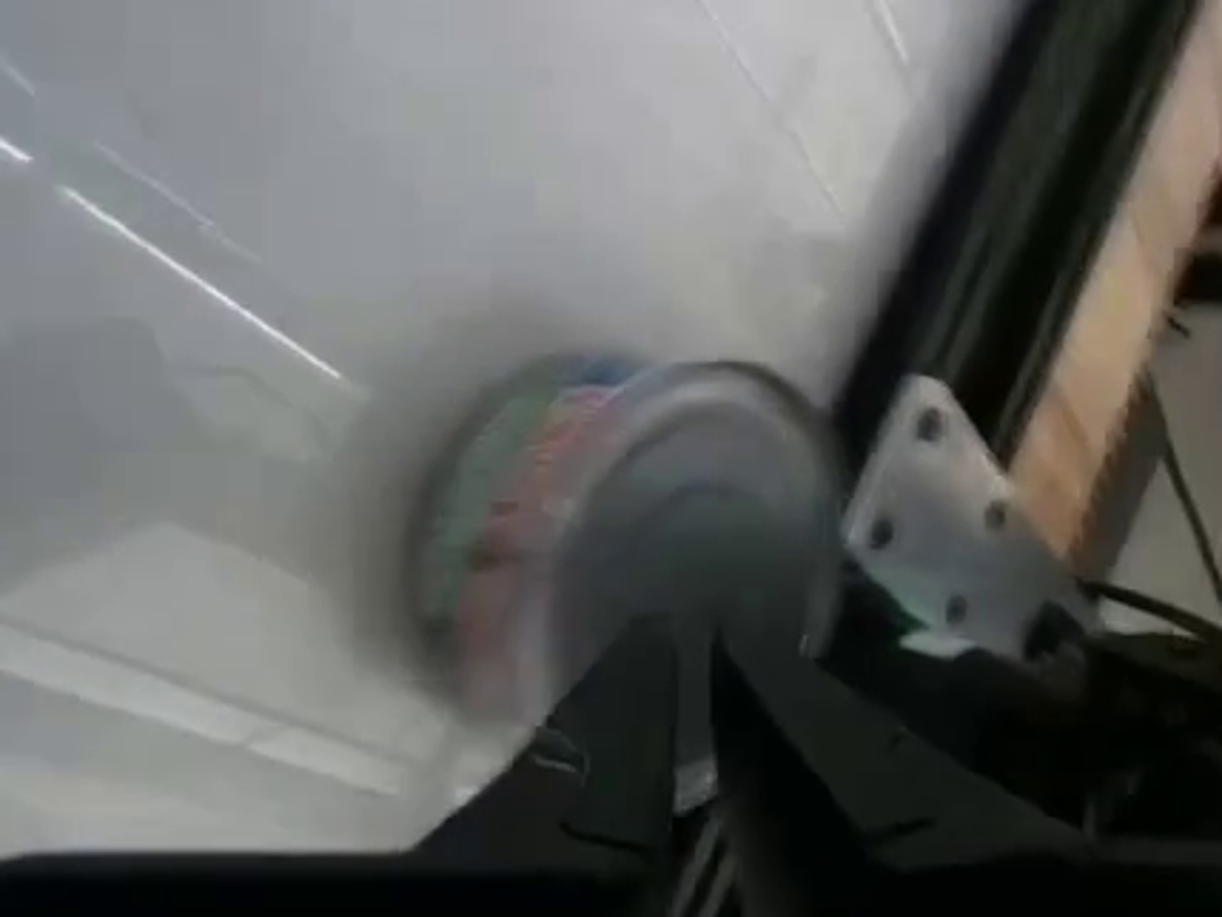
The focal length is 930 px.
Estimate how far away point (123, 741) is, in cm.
14.3
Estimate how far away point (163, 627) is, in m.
0.14
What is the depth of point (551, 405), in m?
0.17
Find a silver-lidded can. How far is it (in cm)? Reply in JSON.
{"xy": [636, 494], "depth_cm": 16.1}
